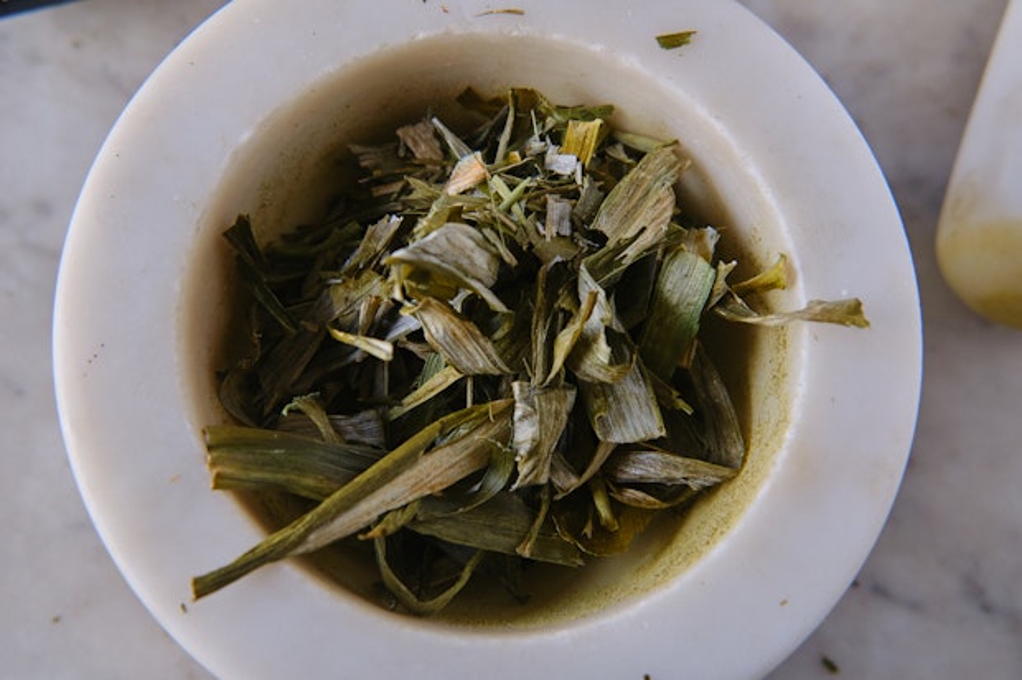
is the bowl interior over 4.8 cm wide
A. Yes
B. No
A.
